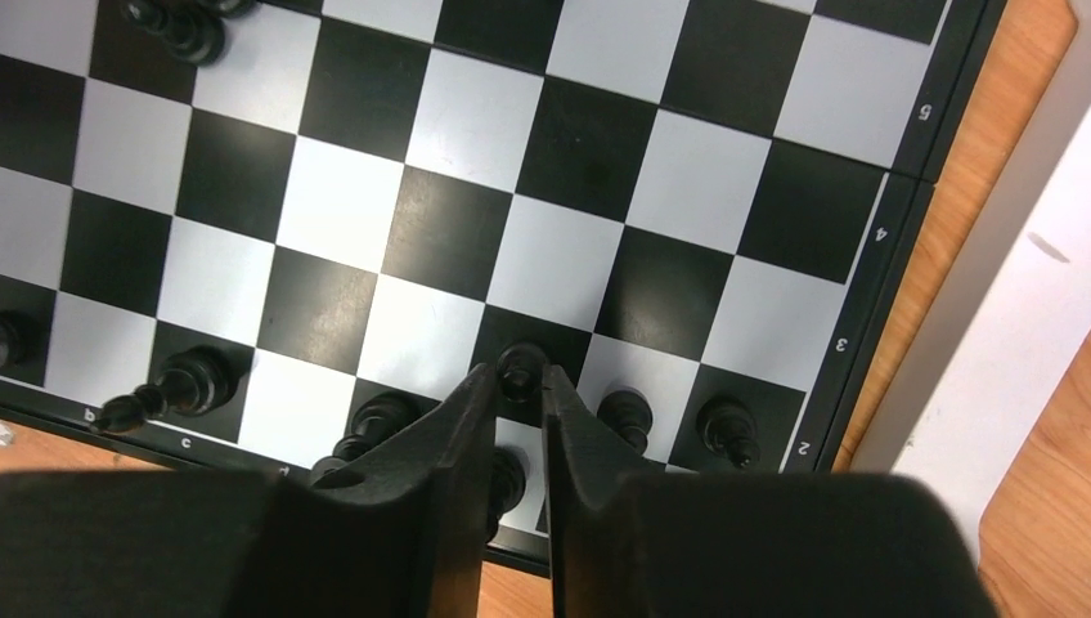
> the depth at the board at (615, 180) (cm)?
15.1
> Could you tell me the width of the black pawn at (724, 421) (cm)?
2.0
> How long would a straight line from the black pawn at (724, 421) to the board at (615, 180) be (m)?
0.072
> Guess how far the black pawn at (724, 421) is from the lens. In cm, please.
15.2
